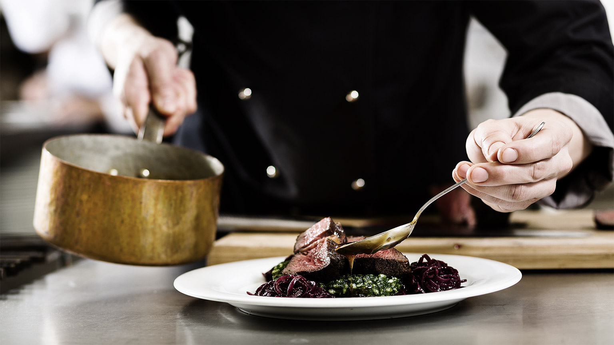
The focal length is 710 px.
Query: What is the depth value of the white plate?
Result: 54.1 centimetres.
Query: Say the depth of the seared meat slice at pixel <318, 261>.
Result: 61.2 centimetres.
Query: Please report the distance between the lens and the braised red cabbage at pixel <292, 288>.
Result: 60.3 centimetres.
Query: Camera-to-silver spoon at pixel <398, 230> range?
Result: 62.4 centimetres.
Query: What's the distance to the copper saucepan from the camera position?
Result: 65.2 centimetres.
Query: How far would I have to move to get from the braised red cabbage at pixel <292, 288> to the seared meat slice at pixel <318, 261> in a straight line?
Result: 3.3 centimetres.
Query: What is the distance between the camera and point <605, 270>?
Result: 74.7 centimetres.
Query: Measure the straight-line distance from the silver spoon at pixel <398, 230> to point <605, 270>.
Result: 26.8 centimetres.
